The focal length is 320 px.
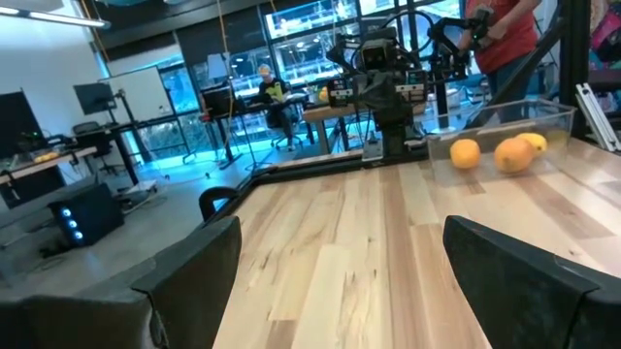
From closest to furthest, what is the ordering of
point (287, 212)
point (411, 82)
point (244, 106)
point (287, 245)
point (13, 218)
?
point (287, 245)
point (411, 82)
point (287, 212)
point (13, 218)
point (244, 106)

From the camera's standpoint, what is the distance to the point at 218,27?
439.7cm

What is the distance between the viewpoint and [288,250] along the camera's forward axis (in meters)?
0.49

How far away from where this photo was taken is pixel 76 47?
4.48 meters

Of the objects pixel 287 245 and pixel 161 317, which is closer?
pixel 161 317

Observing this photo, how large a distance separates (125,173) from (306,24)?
3.27 metres

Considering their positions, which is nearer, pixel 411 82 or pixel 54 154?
pixel 411 82

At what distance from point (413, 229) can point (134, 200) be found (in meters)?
4.29

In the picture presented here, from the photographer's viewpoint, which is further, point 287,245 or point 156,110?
point 156,110

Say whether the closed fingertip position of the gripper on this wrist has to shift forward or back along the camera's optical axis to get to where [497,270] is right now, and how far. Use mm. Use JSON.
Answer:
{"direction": "back", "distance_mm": 30}

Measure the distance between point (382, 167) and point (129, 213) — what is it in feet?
12.86

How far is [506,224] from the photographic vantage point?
1.386 feet

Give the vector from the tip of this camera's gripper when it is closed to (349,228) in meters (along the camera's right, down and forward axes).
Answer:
(0.048, 0.062, 0.400)

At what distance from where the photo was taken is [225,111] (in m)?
4.24

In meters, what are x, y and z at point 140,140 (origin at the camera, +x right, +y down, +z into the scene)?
(-2.598, -0.570, 4.680)

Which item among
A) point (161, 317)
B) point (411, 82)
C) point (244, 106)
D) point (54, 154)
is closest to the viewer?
point (161, 317)

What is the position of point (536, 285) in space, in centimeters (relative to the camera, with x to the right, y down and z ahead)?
(4.8, 2.3, 6.8)

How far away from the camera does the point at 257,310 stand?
37.1 centimetres

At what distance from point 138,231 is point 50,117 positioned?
7.377ft

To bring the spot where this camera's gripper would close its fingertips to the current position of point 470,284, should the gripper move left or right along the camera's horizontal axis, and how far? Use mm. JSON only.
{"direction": "right", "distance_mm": 36}

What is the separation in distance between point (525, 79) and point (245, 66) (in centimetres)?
427.4

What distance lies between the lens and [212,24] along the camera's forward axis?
4.39 meters

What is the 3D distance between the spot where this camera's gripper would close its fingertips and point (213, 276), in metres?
0.04

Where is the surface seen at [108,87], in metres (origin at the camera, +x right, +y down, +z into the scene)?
(-2.510, -1.105, 3.802)

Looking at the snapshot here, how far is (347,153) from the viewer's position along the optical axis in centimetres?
87.6

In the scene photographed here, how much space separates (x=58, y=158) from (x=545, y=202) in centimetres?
394.4

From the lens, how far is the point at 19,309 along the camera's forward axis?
0.04 m
